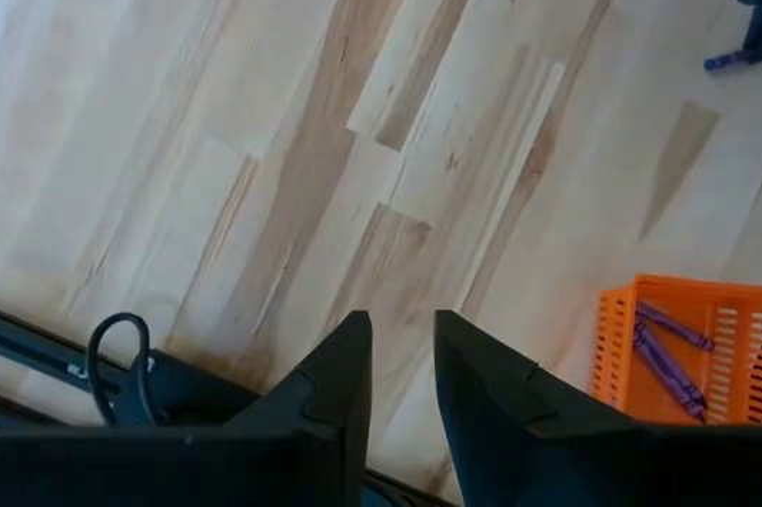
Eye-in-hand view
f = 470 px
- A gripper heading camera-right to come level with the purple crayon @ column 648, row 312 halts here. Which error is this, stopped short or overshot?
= stopped short
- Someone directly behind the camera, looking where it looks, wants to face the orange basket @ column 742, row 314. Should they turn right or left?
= right
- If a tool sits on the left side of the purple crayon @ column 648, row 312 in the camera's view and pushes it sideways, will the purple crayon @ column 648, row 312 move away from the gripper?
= yes
